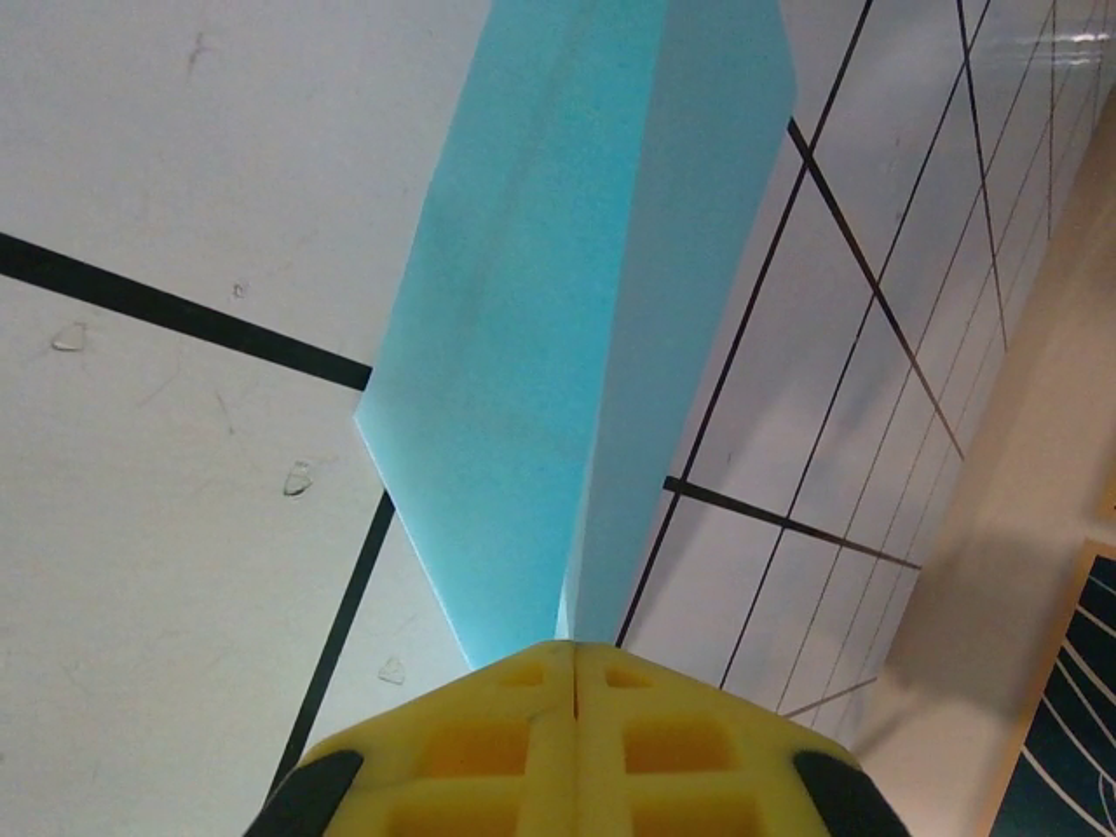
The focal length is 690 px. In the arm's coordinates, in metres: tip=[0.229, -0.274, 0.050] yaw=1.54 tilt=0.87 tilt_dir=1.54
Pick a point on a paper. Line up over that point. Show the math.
Paper: at (523, 349)
Where the gripper would land: (379, 553)
Offset right in the picture ≈ 0.034 m
Offset up in the picture ≈ 0.028 m
Picture right, in the arm's axes = (cos(yaw), sin(yaw)) = (cos(1.54), sin(1.54)) = (0.031, 1.000)
Picture up, in the arm's axes = (-sin(yaw), cos(yaw)) = (-1.000, 0.031)
Move = offset right · picture right + offset up · picture up = 0.034 · (0.031, 1.000) + 0.028 · (-1.000, 0.031) = (-0.027, 0.035) m
New position = tip + move = (0.229, -0.274) + (-0.027, 0.035) = (0.202, -0.239) m
Distance to move = √((-0.027)² + 0.035²) = 0.044 m
Lined up already (within 0.02 m)? 0.044 ≥ 0.02, so no
